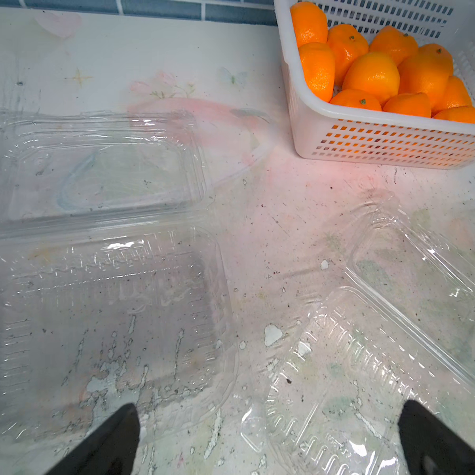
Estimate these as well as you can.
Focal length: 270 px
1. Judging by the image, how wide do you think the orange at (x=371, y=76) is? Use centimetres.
6.6 cm
